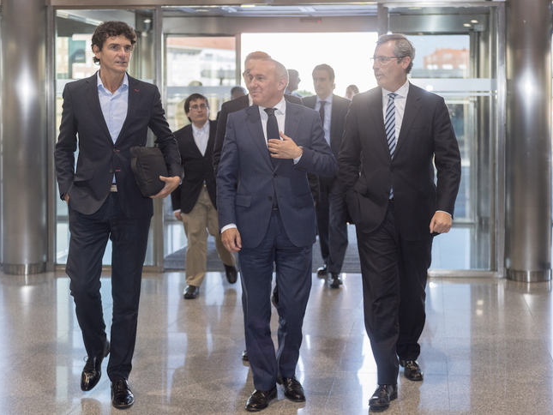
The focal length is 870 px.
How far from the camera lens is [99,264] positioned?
14.9ft

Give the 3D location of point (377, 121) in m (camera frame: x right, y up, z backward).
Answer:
(0.52, 0.45, -4.48)

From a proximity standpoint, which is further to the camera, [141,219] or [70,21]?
[70,21]

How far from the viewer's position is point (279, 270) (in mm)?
4496

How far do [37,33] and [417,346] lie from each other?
5.45m

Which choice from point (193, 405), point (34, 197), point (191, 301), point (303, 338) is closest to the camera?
point (193, 405)

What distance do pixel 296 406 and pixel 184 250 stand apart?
642 centimetres

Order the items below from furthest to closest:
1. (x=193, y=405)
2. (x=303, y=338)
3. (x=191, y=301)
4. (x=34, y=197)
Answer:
1. (x=34, y=197)
2. (x=191, y=301)
3. (x=303, y=338)
4. (x=193, y=405)

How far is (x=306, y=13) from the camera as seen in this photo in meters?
12.7

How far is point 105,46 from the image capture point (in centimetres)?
436

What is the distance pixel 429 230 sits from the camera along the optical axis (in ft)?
14.6

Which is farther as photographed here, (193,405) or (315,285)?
(315,285)

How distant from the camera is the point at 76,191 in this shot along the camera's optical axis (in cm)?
442

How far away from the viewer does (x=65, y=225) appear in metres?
9.10

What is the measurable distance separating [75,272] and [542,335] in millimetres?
3261

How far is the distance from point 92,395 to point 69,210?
38.9 inches

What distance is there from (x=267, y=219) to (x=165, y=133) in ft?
2.55

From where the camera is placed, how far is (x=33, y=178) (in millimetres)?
8620

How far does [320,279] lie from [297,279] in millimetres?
3993

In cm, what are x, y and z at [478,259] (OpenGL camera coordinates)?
(201, -52, -860)

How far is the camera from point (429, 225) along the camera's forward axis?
443cm

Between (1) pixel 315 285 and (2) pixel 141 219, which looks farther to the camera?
(1) pixel 315 285

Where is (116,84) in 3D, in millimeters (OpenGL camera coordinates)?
(-830, 637, -4484)
